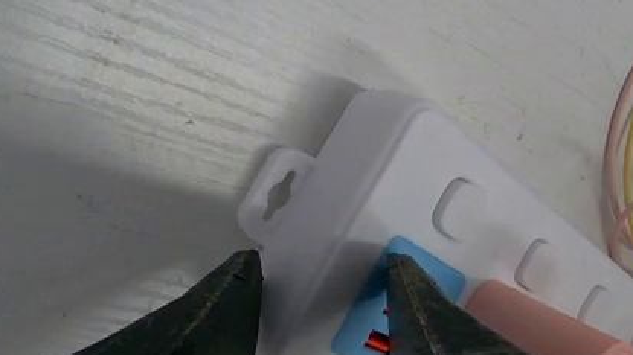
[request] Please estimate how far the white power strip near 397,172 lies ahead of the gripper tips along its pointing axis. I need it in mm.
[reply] 16 mm
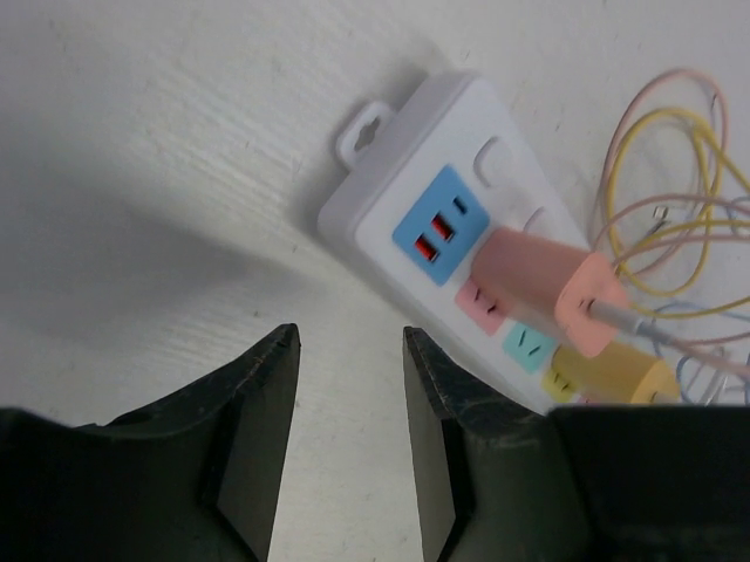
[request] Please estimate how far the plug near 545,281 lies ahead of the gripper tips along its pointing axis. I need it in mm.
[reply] 20 mm
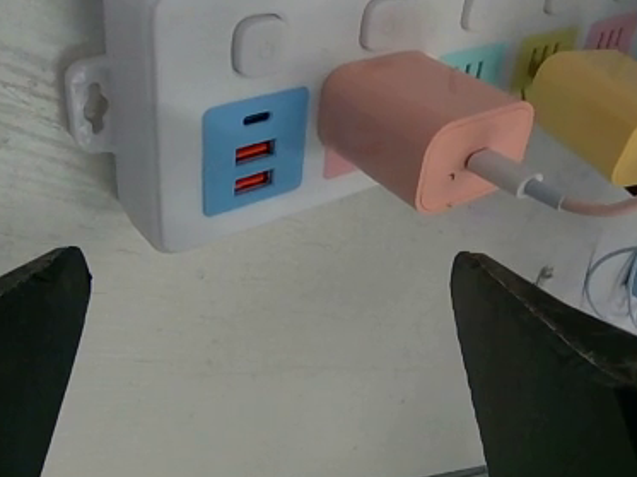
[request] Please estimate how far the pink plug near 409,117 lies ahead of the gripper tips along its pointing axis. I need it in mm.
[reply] 39 mm
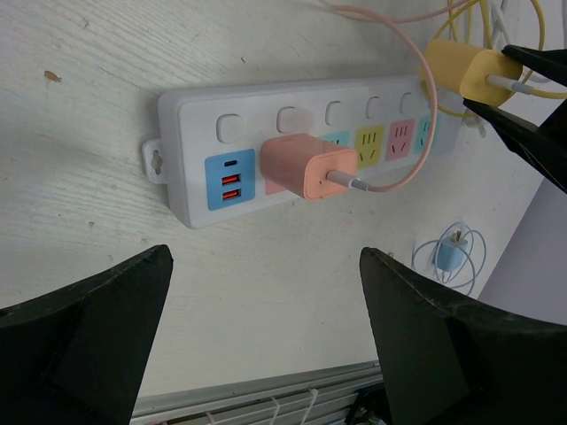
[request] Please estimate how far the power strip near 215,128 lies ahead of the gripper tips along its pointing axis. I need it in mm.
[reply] 77 mm
